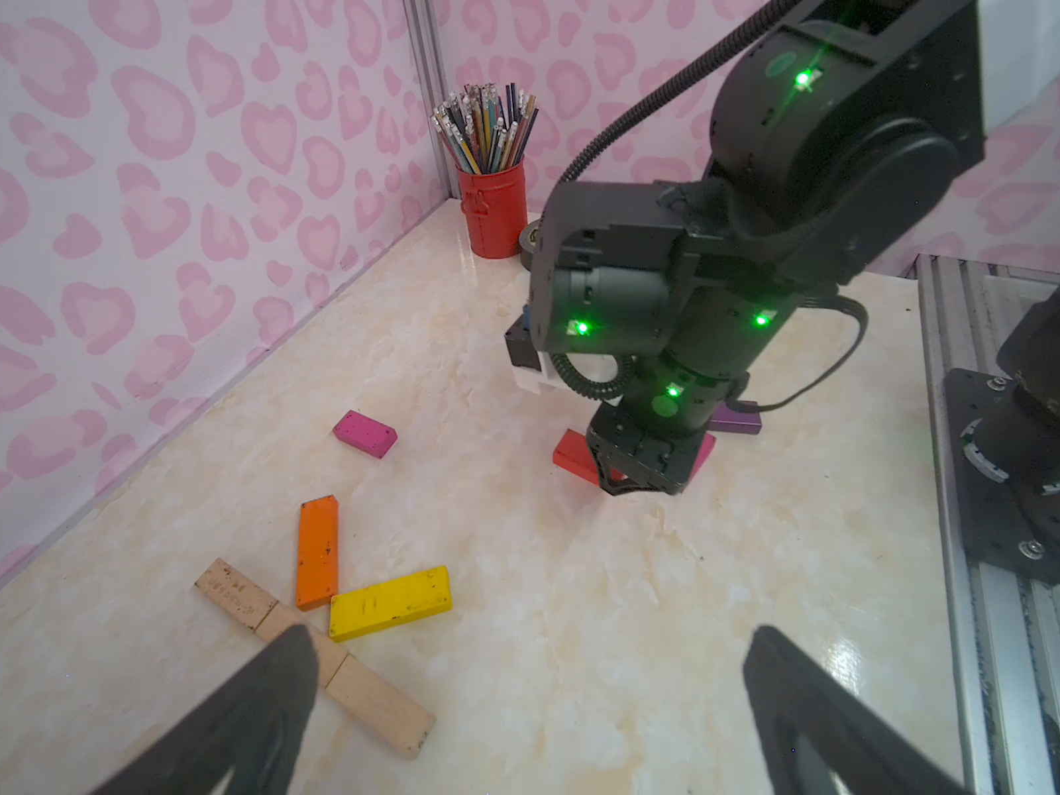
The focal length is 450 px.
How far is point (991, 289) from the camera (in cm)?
52.1
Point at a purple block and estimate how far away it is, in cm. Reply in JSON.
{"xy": [360, 432], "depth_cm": 45.2}
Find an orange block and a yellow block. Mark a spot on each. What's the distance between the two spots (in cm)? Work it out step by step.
Orange block: pixel (320, 511), depth: about 39.7 cm
Yellow block: pixel (413, 597), depth: about 34.2 cm
Difference in the image plane: about 10.8 cm
Depth difference = 39.7 - 34.2 = 5.5 cm
Distance = sqrt(difference in the image plane^2 + depth difference^2) = sqrt(10.8^2 + 5.5^2) = 12.1 cm
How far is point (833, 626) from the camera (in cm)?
31.9
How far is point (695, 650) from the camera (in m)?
0.316
